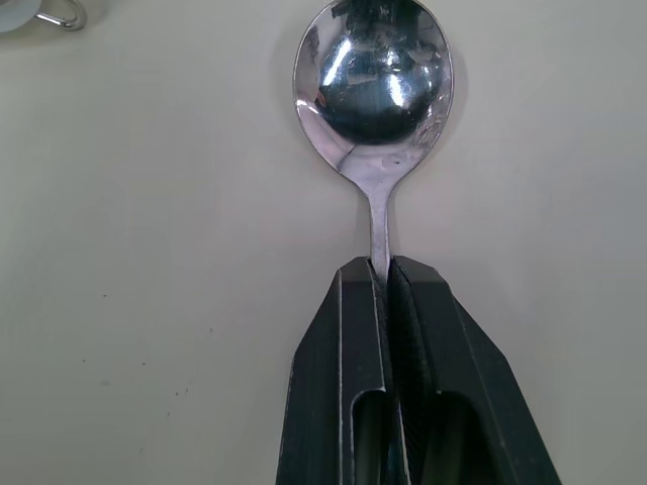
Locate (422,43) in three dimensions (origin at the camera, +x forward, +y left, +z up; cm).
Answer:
(10.4, -2.7, 5.2)

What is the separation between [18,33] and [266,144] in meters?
0.092

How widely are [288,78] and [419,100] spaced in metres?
0.040

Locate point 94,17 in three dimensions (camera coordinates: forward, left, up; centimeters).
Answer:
(12.9, 7.3, 7.4)

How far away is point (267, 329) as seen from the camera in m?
0.100

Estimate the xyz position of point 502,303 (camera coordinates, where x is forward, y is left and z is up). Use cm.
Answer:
(9.8, -4.6, -1.5)

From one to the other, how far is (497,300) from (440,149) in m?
0.043

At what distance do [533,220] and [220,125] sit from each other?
0.091 m

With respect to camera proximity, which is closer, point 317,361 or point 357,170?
point 317,361

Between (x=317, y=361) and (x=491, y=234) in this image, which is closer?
(x=317, y=361)

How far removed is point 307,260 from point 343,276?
25 mm

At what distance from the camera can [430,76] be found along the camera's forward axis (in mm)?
103

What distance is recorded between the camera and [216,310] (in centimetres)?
10.3

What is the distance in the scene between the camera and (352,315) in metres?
0.070

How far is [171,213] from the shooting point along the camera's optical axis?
0.111m

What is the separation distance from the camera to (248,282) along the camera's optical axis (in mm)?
104

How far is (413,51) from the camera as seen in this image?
4.08 inches

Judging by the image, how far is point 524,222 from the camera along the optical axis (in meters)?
0.105

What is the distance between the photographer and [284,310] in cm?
10.1

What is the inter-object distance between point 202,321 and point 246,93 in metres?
0.067

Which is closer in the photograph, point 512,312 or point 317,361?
point 317,361
